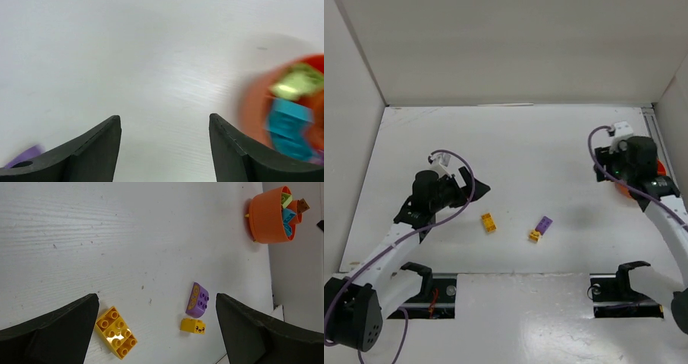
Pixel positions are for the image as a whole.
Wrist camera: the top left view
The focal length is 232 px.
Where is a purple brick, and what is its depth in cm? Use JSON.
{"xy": [26, 153], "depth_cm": 31.2}
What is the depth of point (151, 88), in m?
0.334
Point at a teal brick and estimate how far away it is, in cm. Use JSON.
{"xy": [289, 119], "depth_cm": 23.2}
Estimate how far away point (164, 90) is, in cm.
33.5
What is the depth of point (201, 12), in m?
0.349
